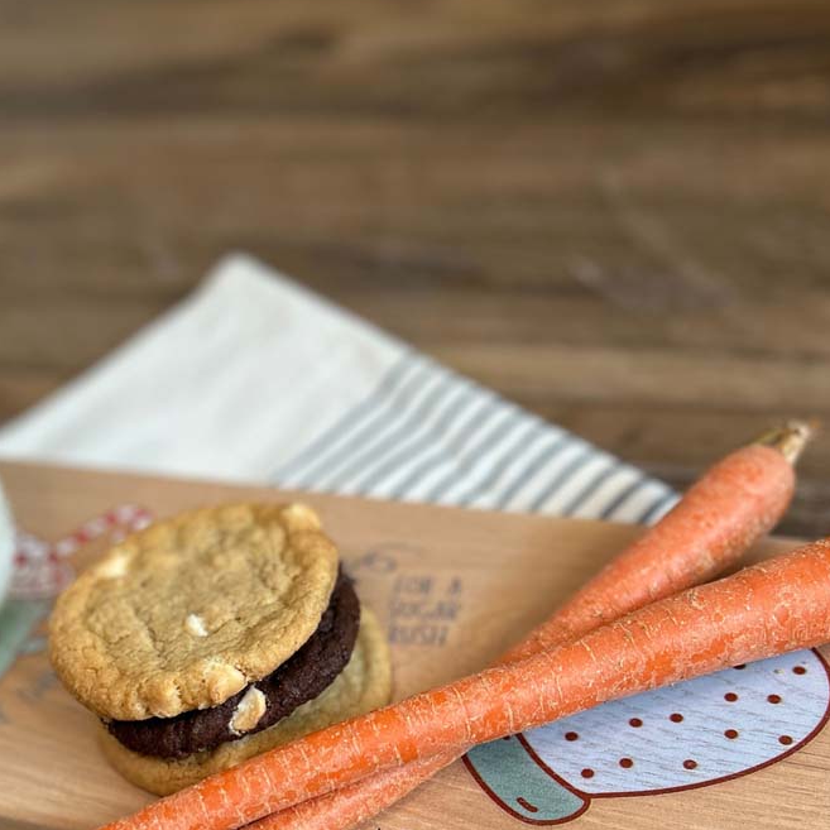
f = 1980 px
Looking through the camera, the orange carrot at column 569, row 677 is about 48.4 centimetres away.
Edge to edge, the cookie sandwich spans 7.9 centimetres.
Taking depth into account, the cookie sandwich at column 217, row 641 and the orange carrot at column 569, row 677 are 8.7 centimetres apart.
